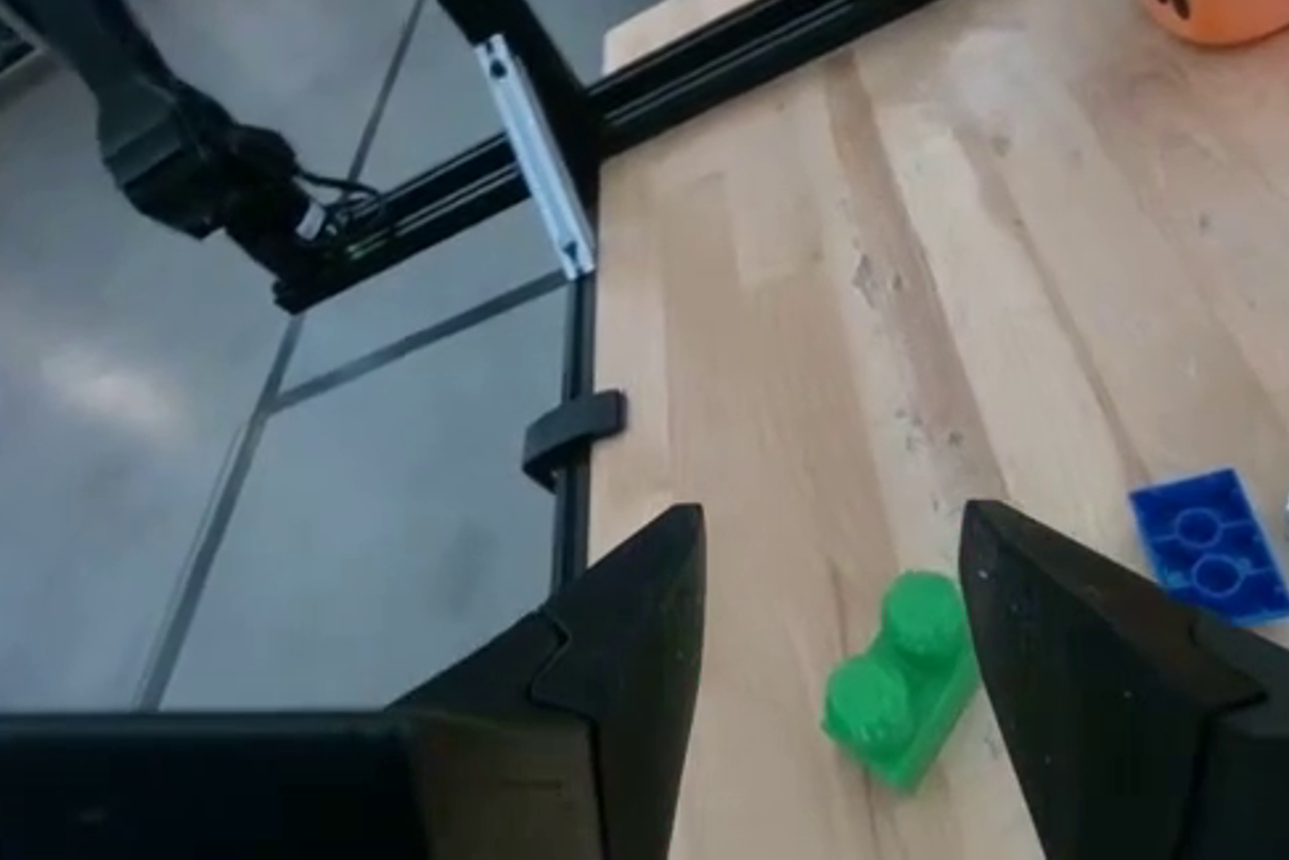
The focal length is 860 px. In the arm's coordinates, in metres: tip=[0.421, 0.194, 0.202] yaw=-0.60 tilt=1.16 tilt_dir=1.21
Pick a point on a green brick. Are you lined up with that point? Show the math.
Green brick: pixel (903, 684)
Where the gripper would land if it went straight down: below the picture
Gap right in the picture ~ -0.043 m
Gap up in the picture ~ 0.048 m
Picture right, in the arm's axes = (cos(yaw), sin(yaw)) = (cos(-0.60), sin(-0.60)) = (0.825, -0.565)
Picture up, in the arm's axes = (-sin(yaw), cos(yaw)) = (0.565, 0.825)
Move = gap right * picture right + gap up * picture up = -0.043 * (0.825, -0.565) + 0.048 * (0.565, 0.825) = (-0.008, 0.064) m
Goal = tip + move = (0.421, 0.194) + (-0.008, 0.064) = (0.413, 0.258) m
Length of the move = sqrt((-0.008)**2 + 0.064**2) = 0.064 m
Lined up (within 0.02 m)? 0.064 >= 0.02, so no
